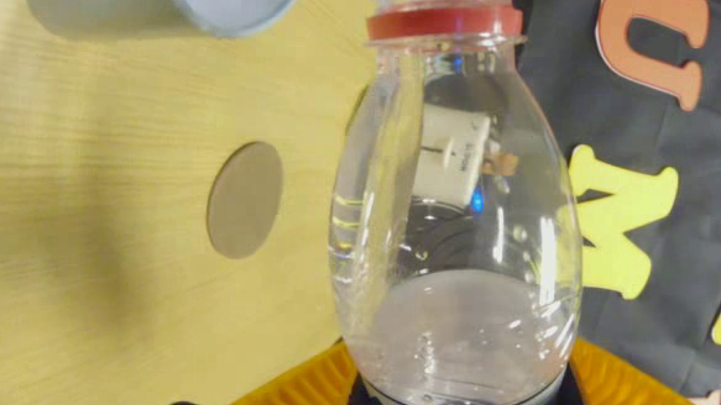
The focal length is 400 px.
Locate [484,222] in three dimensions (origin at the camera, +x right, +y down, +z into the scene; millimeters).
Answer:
(24, 5, 76)

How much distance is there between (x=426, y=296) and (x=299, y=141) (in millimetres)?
385

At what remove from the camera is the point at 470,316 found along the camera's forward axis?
80 millimetres

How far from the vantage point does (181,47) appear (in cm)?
24.6

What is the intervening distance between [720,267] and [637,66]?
2.044ft

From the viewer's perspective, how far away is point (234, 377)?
413 mm

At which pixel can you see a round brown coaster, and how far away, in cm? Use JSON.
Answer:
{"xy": [245, 199], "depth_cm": 38.2}

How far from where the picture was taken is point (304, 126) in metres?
0.445

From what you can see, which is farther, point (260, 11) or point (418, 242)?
point (260, 11)

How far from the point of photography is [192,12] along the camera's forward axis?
4.68 inches

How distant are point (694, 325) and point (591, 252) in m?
0.431

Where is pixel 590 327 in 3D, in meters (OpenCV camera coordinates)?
(0.509, 0.347, 0.786)

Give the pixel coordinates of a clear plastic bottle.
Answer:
[454,215]

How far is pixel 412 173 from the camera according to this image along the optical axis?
3.17 inches

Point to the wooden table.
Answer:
(35,215)

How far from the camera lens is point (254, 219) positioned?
1.326 ft

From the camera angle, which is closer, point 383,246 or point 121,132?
point 383,246

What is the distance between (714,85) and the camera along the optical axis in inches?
25.01

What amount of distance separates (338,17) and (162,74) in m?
0.253
